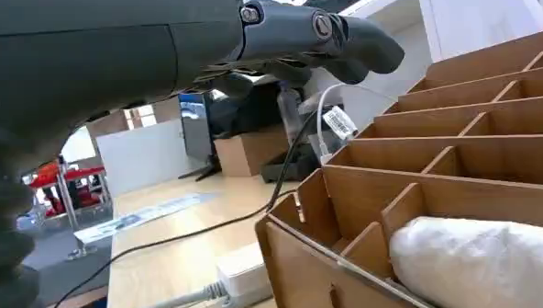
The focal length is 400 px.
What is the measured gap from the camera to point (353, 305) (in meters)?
0.141

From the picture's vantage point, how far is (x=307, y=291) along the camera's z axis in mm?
192

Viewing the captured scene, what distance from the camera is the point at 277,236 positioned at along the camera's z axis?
0.220 meters

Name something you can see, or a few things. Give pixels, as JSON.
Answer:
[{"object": "white crumpled bag", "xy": [538, 288]}]

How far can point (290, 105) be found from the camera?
92.6cm

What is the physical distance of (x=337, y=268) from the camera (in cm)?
14.7

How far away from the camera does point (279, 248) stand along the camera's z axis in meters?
0.222
